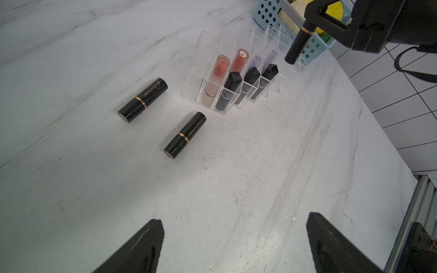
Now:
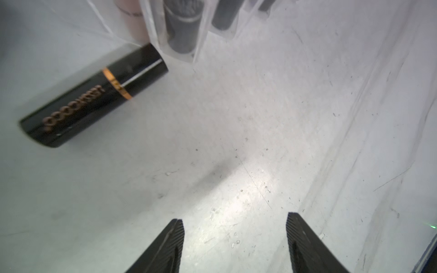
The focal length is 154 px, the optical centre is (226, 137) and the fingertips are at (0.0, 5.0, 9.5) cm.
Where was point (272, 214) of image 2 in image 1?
[261, 193]
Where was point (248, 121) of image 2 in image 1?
[247, 141]
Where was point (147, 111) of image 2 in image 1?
[204, 131]
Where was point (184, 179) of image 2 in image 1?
[216, 162]
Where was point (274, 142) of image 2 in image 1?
[260, 153]
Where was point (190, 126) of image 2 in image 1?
[221, 139]
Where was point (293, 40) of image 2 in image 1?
[267, 110]
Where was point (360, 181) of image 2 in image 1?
[315, 188]
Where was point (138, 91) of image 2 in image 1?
[202, 124]
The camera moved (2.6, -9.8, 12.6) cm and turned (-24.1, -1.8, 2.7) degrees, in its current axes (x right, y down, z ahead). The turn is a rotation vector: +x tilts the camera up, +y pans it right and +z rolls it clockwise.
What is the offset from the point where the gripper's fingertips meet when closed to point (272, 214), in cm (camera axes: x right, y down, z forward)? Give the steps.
Match in image 1: (261, 193)
Lens distortion: small
Without the rotation = (261, 193) rotated by (24.1, 1.8, -2.7) degrees = (265, 124)
Parallax in y = 124 - 214 = -90 px
Pixels from centre = 124 - 137 = -13 px
Depth = (focal length * move down - pixels from centre * move ahead) / parallax = (154 * (-9.8) - (-13) * 12.6) / (-90) = (-1509.2 - (-163.8)) / (-90) = -1345.4 / (-90) = 14.9 cm
Right of the camera ~ 4.5 cm
Down from the camera ~ 7.0 cm
From the fingertips = (right, down, depth) - fingertips = (4.5, 7.0, 14.9) - (0.0, 5.0, 9.5) = (4.5, 2.0, 5.4) cm
Between the fingers? no
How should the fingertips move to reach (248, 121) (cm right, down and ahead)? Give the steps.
Match in image 1: (247, 141)
Lens distortion: small
Without the rotation = (247, 141) rotated by (24.1, 1.8, -2.7) degrees = (253, 71)
Parallax in y = 71 - 121 = -50 px
Pixels from centre = 71 - 137 = -66 px
Depth = (focal length * move down - pixels from centre * move ahead) / parallax = (154 * (-9.8) - (-66) * 12.6) / (-50) = (-1509.2 - (-831.6)) / (-50) = -677.6 / (-50) = 13.6 cm
Right of the camera = (x - centre x) * depth / focal length = (248 - 226) * 13.6 / 154 = 1.9 cm
Down from the camera = (y - centre y) * depth / focal length = (121 - 137) * 13.6 / 154 = -1.4 cm
From the fingertips = (right, down, depth) - fingertips = (1.9, -1.4, 13.6) - (0.0, 5.0, 9.5) = (1.9, -6.4, 4.1) cm
Between the fingers? no
